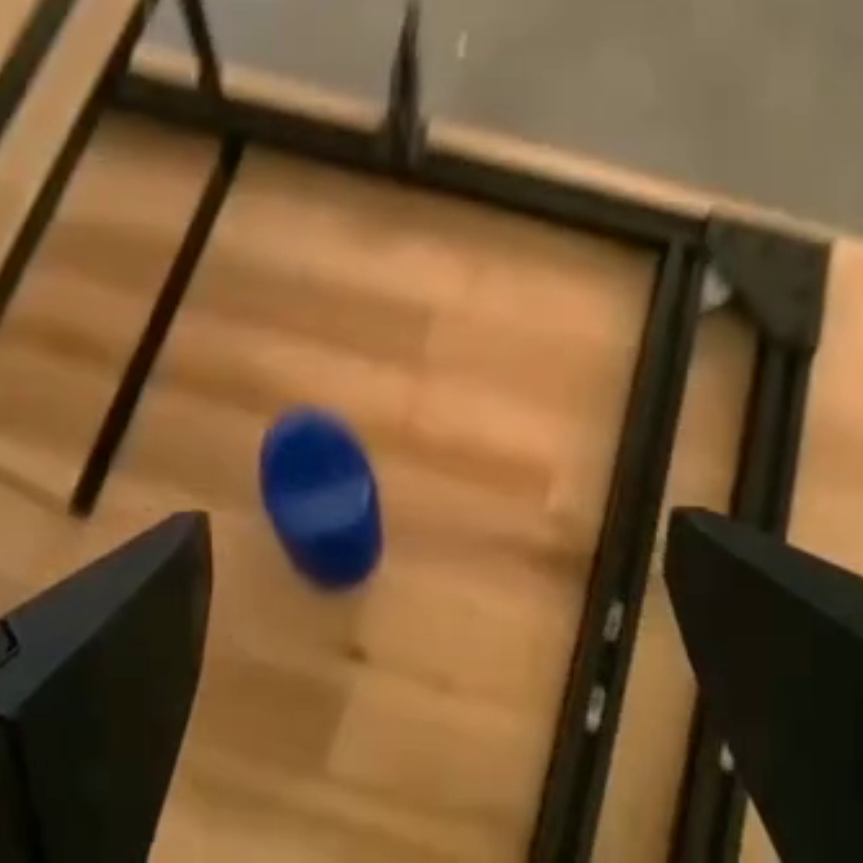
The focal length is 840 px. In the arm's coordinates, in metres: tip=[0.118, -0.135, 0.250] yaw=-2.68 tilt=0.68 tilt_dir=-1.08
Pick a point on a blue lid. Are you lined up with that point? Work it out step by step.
Blue lid: pixel (319, 489)
Spot straight below the gripper: (411, 635)
Error right in the image ≈ -0.035 m
Error up in the image ≈ 0.050 m
Image right, in the arm's axes = (cos(yaw), sin(yaw)) = (cos(-2.68), sin(-2.68)) = (-0.895, -0.445)
Image up, in the arm's axes = (-sin(yaw), cos(yaw)) = (0.445, -0.895)
Move = error right × image right + error up × image up = -0.035 × (-0.895, -0.445) + 0.050 × (0.445, -0.895) = (0.054, -0.029) m
New position = tip + move = (0.118, -0.135) + (0.054, -0.029) = (0.172, -0.164) m
Length of the move = √(0.054² + (-0.029)²) = 0.061 m
Lined up (within 0.02 m)? 0.061 ≥ 0.02, so no
